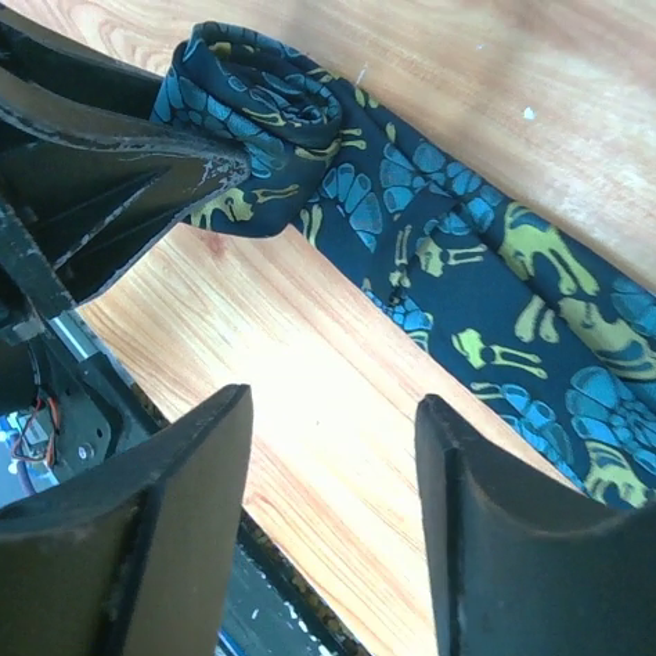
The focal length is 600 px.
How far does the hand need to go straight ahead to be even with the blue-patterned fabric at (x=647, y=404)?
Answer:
0.014 m.
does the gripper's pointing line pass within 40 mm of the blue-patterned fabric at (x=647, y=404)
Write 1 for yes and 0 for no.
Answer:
0
